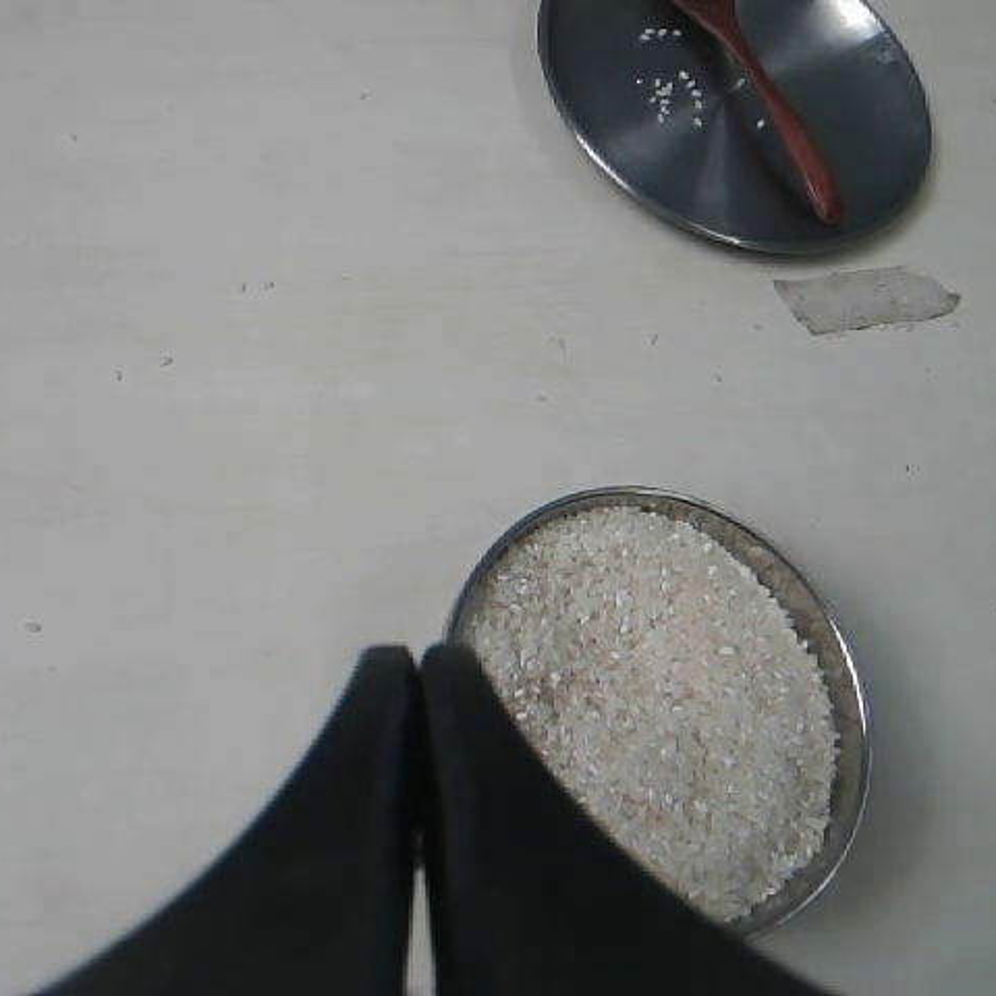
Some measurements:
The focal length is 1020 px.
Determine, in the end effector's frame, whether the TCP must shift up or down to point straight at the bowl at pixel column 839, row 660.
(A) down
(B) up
A

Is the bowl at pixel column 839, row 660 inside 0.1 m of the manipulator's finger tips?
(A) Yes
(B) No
B

